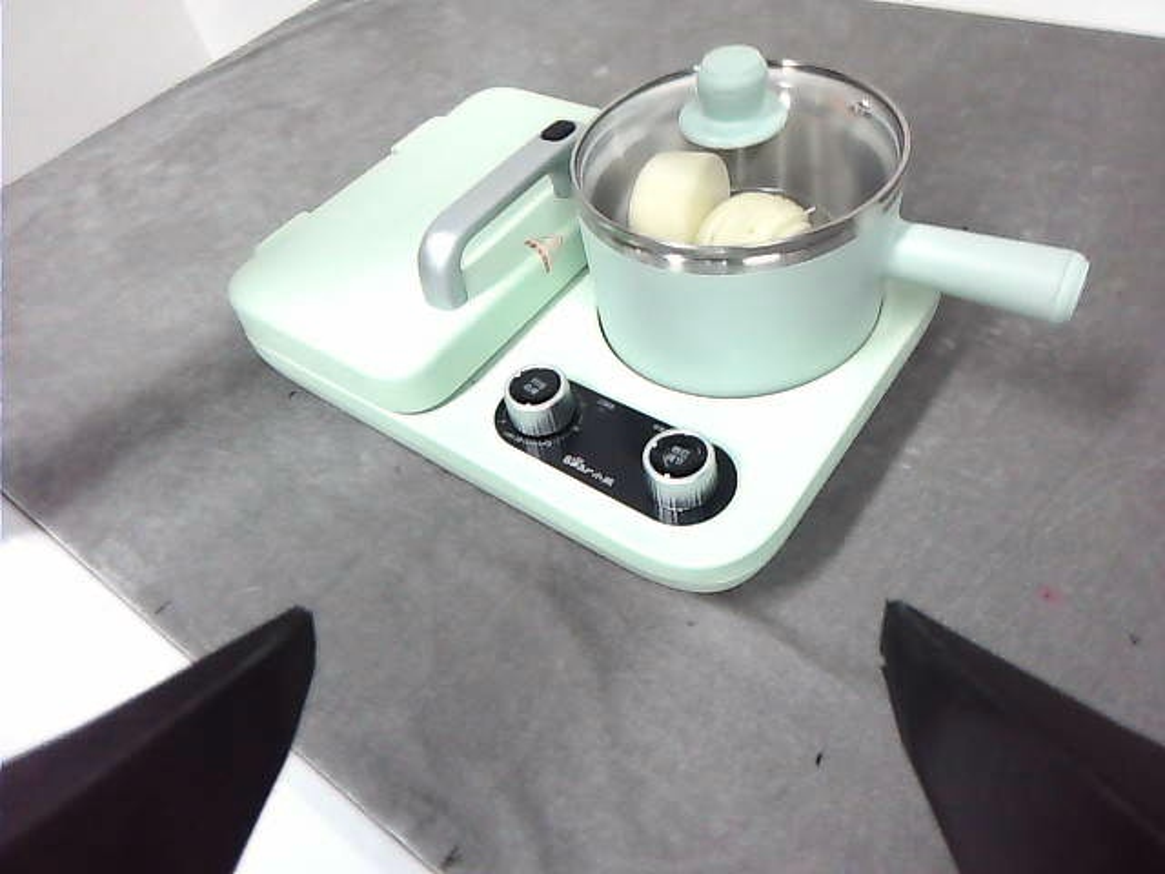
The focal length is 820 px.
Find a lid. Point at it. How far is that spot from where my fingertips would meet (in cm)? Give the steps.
Where the fingertips would meet: pixel (603, 631), depth ≈ 12.3 cm
Lid: pixel (803, 132), depth ≈ 40.3 cm
Ahead = object depth − fingertip depth = 40.3 − 12.3 = 28.0 cm
Right of the fingertips ≈ 10.0 cm
Down from the fingertips ≈ -17.8 cm
Total distance = √(ahead² + right² + down²) = √(28.0² + 10.0² + (-17.8)²) = 34.7 cm
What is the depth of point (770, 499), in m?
0.37
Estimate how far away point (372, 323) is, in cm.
43.8
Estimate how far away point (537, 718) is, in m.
0.38
